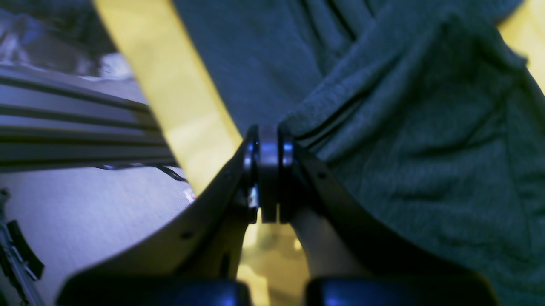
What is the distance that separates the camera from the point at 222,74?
0.200 m

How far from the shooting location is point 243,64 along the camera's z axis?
197 millimetres

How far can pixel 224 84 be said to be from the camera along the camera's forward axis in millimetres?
200

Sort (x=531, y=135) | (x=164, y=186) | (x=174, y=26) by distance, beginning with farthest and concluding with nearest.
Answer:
(x=164, y=186)
(x=174, y=26)
(x=531, y=135)

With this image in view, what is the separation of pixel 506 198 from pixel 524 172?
0.81 inches

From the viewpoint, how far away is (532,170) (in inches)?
5.93

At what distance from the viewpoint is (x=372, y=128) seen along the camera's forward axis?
0.515 feet

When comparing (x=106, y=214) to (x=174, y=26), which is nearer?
(x=174, y=26)

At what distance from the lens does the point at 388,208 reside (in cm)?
16.3

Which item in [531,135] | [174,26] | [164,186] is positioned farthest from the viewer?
[164,186]

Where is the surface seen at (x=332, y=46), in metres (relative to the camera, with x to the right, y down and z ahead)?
(0.047, -0.084, 0.184)

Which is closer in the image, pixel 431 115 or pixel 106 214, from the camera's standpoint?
pixel 431 115

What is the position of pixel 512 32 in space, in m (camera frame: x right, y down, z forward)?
(0.172, -0.087, 0.164)

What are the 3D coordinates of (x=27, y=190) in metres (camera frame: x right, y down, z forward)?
(-1.162, 0.177, 1.085)

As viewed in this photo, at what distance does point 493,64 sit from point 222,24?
0.665ft

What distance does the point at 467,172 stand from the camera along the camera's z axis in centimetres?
15.7

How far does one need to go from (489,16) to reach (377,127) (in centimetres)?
11.6

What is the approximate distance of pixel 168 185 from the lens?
38.32 inches

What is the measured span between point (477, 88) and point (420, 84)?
1.54 inches

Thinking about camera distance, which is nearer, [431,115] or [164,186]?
[431,115]

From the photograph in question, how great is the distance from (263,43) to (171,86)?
0.090 metres

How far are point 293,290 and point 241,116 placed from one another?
149mm

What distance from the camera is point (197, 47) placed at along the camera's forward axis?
0.204 metres
